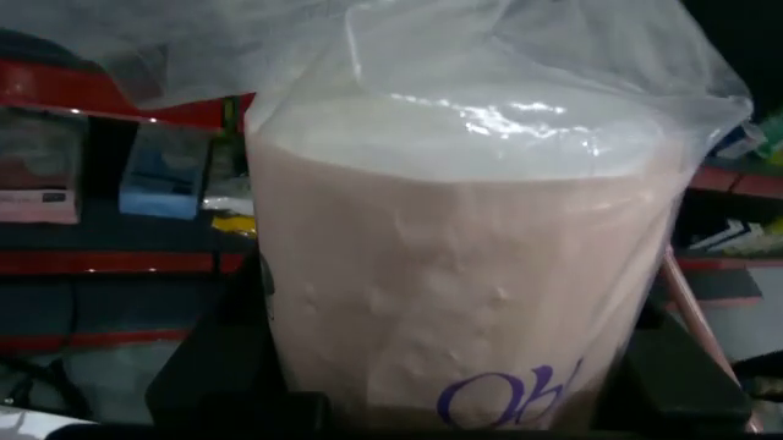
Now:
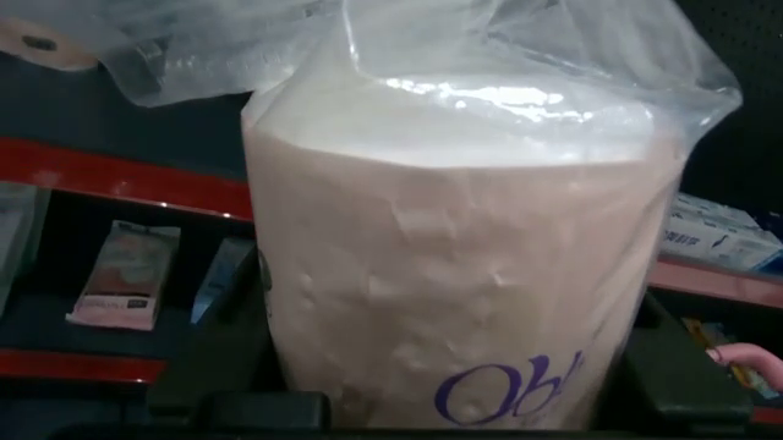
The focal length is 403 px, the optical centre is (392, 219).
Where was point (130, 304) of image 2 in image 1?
[45, 199]
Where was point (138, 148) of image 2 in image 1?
out of view
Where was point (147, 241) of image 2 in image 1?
[49, 126]
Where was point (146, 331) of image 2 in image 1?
[71, 225]
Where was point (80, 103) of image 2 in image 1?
out of view
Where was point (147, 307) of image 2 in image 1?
[66, 200]
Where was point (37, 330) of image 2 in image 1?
out of view
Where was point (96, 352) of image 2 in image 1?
[20, 247]
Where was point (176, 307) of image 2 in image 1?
[100, 198]
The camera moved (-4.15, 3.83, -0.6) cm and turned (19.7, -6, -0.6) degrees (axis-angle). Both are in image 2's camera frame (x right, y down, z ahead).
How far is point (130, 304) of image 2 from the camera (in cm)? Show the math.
In image 1: (45, 199)
Lens distortion: small
With the camera's turn undone = (45, 199) rotated by (-19.7, 6, 0.6) degrees = (100, 334)
Parallax in x = 100 - 130 = -30 px
Pixels from centre = 100 - 392 = -292 px
Depth = (focal length · move right - pixels from centre · move ahead) / parallax = (403 · (-4.15) - (-292) · (-0.6)) / (-30) = (-1672.45 - 175.2) / (-30) = -1847.65 / (-30) = 61.6 cm
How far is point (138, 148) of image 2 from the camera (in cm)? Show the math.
In image 1: out of view, so can't triangulate
Estimated depth ≈ 34.9 cm
